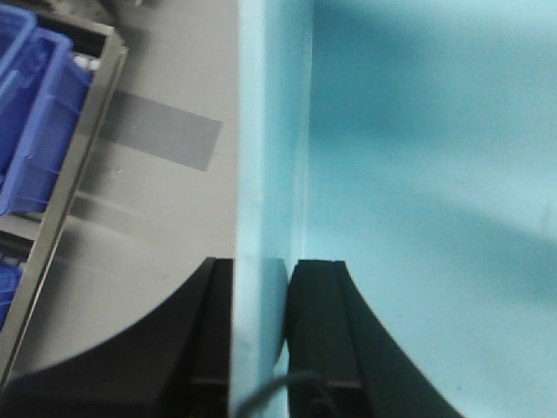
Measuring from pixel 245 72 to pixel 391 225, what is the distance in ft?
0.446

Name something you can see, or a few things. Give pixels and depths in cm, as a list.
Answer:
- light blue tub (423, 175): 20.1 cm

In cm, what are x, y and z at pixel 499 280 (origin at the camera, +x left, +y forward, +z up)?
(-9.7, 20.2, -3.1)

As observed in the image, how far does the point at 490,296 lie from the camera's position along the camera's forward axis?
0.663 ft

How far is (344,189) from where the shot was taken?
0.210 meters

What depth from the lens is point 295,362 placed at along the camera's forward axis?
0.275ft

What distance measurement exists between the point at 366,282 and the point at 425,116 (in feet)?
0.260

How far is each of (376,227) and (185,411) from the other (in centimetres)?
14.6

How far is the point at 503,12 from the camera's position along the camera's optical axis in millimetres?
189

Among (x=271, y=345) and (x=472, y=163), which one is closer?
(x=271, y=345)

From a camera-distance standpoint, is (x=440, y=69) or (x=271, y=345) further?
(x=440, y=69)

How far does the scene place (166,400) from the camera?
6.3 cm

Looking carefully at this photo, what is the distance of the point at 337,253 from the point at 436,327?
53 mm

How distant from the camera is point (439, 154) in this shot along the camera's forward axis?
0.198m

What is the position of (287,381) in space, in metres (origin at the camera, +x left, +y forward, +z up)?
(-0.002, 0.087, -0.033)

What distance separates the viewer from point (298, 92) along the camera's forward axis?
0.160m

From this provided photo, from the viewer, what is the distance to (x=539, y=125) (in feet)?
0.642

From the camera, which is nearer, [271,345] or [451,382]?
[271,345]
